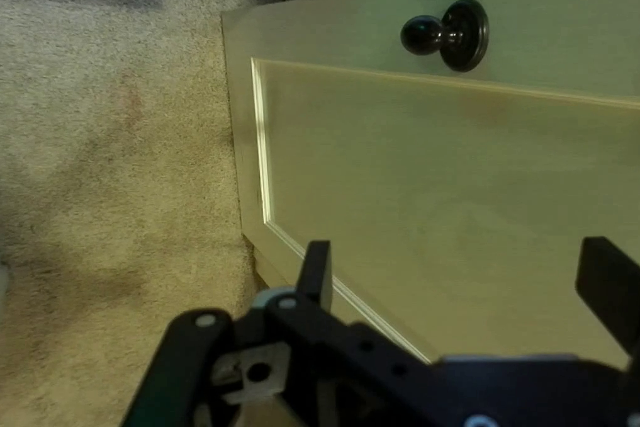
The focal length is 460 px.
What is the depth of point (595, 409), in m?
0.08
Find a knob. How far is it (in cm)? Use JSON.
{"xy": [454, 35], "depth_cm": 47.2}
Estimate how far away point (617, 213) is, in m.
0.39
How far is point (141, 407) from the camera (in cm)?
8.3
